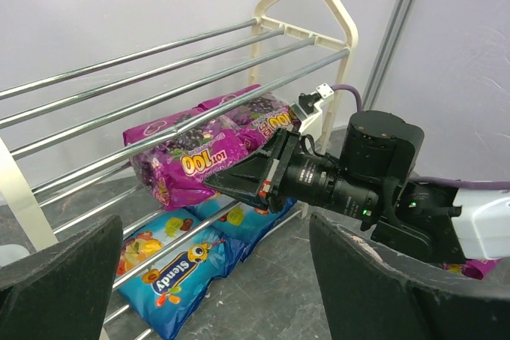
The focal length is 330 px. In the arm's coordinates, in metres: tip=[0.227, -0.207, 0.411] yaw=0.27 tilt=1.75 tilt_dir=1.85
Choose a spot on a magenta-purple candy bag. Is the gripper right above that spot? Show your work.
Magenta-purple candy bag: at (172, 166)
Going straight down, the gripper lands: below the image
Offset right in the image ≈ -0.050 m
Offset up in the image ≈ 0.222 m
Image right, in the arm's axes = (cos(yaw), sin(yaw)) = (cos(0.27), sin(0.27)) = (0.964, 0.267)
Image up, in the arm's axes = (-sin(yaw), cos(yaw)) = (-0.267, 0.964)
Move = offset right · image right + offset up · image up = -0.050 · (0.964, 0.267) + 0.222 · (-0.267, 0.964) = (-0.107, 0.201) m
Goal = tip + move = (0.227, -0.207) + (-0.107, 0.201) = (0.120, -0.006) m
Distance to move = √((-0.107)² + 0.201²) = 0.228 m
Lined up (within 0.02 m)? 0.228 ≥ 0.02, so no
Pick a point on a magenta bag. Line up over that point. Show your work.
Magenta bag: at (263, 115)
Going straight down, the gripper lands: below the image
Offset right in the image ≈ 0.079 m
Offset up in the image ≈ 0.349 m
Image right, in the arm's axes = (cos(yaw), sin(yaw)) = (cos(0.27), sin(0.27)) = (0.964, 0.267)
Image up, in the arm's axes = (-sin(yaw), cos(yaw)) = (-0.267, 0.964)
Move = offset right · image right + offset up · image up = 0.079 · (0.964, 0.267) + 0.349 · (-0.267, 0.964) = (-0.017, 0.358) m
Goal = tip + move = (0.227, -0.207) + (-0.017, 0.358) = (0.210, 0.151) m
Distance to move = √((-0.017)² + 0.358²) = 0.358 m
Already lined up (within 0.02 m)? 0.358 ≥ 0.02, so no
